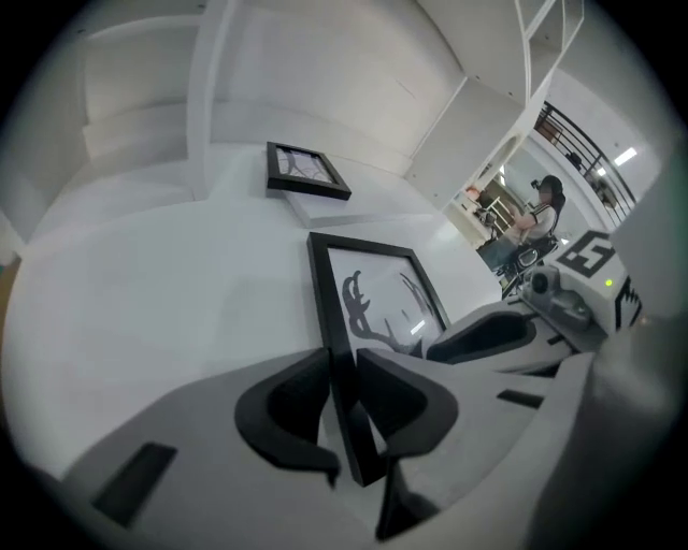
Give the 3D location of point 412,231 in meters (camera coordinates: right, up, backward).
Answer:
(0.138, 0.082, -0.300)

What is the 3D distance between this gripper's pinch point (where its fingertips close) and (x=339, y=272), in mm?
64

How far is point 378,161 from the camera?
503 millimetres

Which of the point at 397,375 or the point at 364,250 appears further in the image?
the point at 364,250

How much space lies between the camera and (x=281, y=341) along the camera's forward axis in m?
0.10

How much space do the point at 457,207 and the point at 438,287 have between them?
3.526ft

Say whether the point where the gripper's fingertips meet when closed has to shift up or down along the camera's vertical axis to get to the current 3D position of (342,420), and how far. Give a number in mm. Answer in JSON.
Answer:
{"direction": "down", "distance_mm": 52}

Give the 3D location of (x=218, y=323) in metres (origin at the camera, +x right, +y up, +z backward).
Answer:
(-0.084, -0.035, -0.092)

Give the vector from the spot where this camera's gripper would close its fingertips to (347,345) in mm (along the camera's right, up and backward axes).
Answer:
(-4, -1, -5)

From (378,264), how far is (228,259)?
0.464 ft

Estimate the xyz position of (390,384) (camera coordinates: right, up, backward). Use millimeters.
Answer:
(24, -54, -69)

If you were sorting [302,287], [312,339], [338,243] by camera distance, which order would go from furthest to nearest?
1. [338,243]
2. [302,287]
3. [312,339]

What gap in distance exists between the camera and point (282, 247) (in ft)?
0.49

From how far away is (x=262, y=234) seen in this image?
0.15 m

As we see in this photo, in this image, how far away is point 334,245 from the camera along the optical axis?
0.503ft

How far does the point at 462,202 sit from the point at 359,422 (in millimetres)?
1419

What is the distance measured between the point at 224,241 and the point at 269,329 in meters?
0.09

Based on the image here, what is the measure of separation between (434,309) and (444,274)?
0.13 m

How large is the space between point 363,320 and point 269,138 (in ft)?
1.37

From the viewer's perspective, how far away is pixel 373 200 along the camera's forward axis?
286 mm

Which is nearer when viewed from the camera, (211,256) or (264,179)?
(211,256)

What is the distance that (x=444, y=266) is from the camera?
0.907 feet

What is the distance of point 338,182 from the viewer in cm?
22.5

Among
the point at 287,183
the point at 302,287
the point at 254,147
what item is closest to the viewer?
the point at 302,287

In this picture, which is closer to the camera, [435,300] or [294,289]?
[294,289]

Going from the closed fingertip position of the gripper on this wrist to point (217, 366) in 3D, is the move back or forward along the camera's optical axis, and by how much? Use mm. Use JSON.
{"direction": "back", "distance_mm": 32}

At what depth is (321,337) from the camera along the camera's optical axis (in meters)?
0.12
